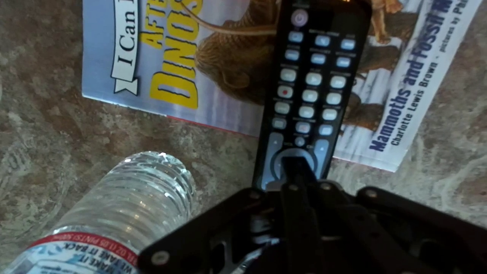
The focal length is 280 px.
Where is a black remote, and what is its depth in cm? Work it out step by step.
Position in the image: (323, 26)
Edges: (268, 87), (348, 100)
Span in pixels = √((348 − 268)² + (100 − 87)²) = 81 px
Actual span ≈ 4.6 cm
Depth = focal length × actual span ÷ span in pixels = 280 × 4.6 ÷ 81 = 15.9 cm
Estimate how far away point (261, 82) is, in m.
0.187
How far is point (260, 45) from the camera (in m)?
0.178
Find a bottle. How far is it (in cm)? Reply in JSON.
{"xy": [134, 207], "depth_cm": 15.0}
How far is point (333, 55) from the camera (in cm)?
15.0
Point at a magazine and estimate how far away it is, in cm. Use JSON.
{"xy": [171, 67], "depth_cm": 18.8}
